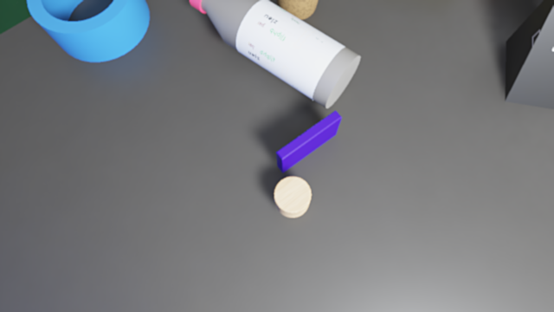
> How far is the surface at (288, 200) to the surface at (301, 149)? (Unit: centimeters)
5
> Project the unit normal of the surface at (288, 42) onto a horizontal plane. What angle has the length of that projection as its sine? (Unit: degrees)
18
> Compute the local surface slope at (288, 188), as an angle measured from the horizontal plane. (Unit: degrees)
0
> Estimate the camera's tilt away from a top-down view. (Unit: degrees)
18
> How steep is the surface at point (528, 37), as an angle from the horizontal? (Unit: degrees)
90
